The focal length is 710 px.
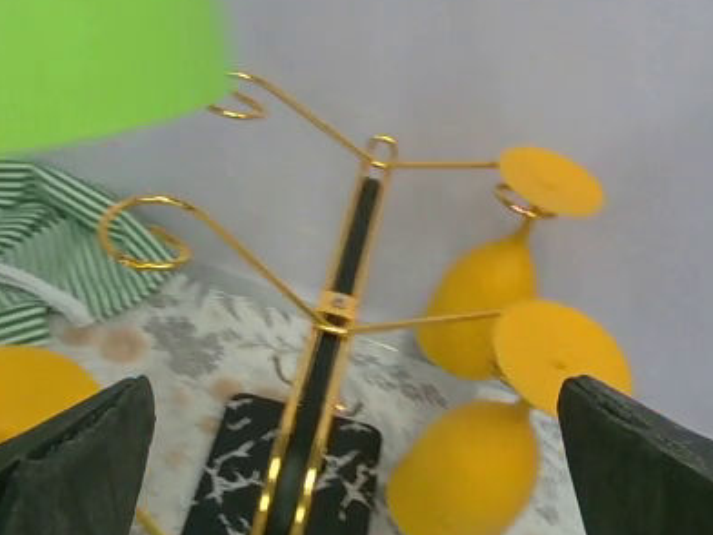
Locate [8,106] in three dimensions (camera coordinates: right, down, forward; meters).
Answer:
(-0.057, -0.027, 0.118)

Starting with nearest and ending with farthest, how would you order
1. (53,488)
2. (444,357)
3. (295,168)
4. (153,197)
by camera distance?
(53,488) → (444,357) → (295,168) → (153,197)

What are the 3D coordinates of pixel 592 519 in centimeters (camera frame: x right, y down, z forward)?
(4.3, 4.6, 12.7)

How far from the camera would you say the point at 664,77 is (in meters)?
0.51

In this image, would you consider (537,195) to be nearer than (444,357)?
Yes

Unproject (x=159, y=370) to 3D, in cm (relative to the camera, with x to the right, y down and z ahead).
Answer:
(-17.9, 9.3, 64.2)

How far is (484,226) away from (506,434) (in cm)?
27.2

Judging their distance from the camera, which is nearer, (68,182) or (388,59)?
(388,59)

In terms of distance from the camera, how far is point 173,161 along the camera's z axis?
68.3cm

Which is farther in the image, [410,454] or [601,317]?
[601,317]

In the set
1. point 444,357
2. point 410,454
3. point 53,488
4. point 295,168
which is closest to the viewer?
point 53,488

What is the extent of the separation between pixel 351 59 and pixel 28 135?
0.47 metres

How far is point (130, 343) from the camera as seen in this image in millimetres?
658

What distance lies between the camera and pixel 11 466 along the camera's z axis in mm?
94

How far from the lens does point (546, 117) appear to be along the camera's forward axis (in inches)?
21.76

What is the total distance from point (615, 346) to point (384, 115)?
0.29 meters

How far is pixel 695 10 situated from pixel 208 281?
49.3 centimetres

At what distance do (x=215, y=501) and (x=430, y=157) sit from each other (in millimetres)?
328

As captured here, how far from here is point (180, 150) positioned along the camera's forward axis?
67.2 centimetres

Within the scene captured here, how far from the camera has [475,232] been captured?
2.102ft

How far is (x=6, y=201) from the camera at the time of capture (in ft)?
2.38

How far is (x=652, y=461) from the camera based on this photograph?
0.10 meters

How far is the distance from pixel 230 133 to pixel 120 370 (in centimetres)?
23.3
